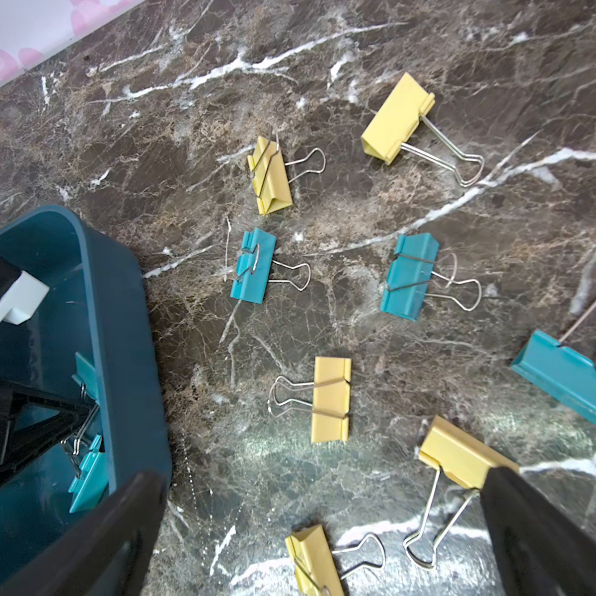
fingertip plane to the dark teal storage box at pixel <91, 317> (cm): 12.8
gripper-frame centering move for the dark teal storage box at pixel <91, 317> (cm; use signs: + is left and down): [15.1, 2.0]
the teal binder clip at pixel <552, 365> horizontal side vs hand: right
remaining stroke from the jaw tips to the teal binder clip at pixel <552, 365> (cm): 8.9
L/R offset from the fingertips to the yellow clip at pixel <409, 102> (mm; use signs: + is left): -61
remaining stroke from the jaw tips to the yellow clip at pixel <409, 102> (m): 0.202
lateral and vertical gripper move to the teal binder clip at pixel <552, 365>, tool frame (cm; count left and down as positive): [-12.9, 2.6]
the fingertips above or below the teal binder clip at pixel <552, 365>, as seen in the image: below
